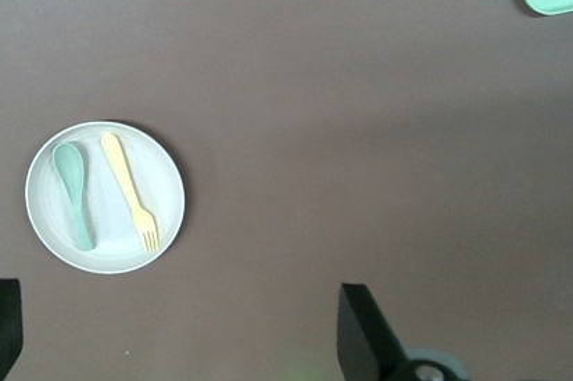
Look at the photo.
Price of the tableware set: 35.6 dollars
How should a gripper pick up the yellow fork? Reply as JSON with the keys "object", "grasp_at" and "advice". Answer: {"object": "yellow fork", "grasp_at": "handle", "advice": "Close gently on the handle and lift straight up, without knocking what is next to it."}
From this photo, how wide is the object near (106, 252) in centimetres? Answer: 19.9 centimeters
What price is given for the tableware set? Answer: The tableware set is priced at 35.6 dollars.
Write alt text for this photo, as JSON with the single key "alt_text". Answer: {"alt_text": "Overhead view of a green spoon and a yellow fork on a round white plate, on a plain brownish-grey surface, with dark gripper jaws at the bottom edge."}
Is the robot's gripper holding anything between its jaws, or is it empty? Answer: The gripper is empty.
